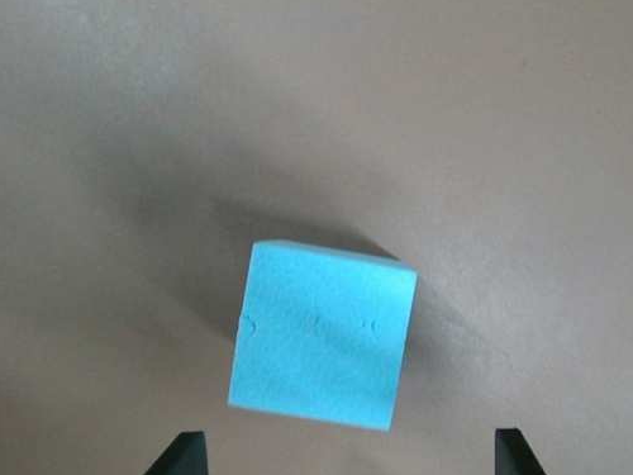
(1) What horizontal-and-vertical displacement aligns the gripper with the sky-blue block located at (323, 324)? Use a full sentence.
Solution: The lateral and vertical move bringing the gripper in line with the sky-blue block located at (323, 324) is 1.0 centimeters left and 3.5 centimeters up.
(2) How much more forward travel do the fingers need to be level with the sky-blue block located at (323, 324)? Use a full sentence.
Solution: In the gripper's forward direction, the gap from the tips to the sky-blue block located at (323, 324) measures 1.3 centimeters.
